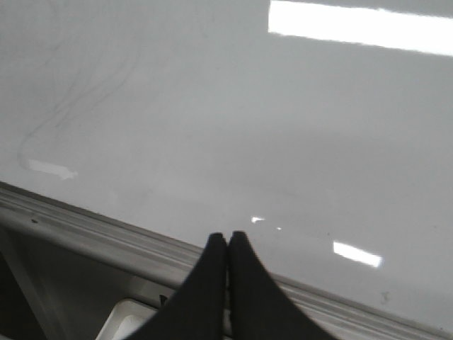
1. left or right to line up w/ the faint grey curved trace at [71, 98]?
Left
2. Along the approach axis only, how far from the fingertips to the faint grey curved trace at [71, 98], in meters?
Around 0.089m
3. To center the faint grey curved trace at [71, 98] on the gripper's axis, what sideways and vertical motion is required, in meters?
0.084m left, then 0.037m up
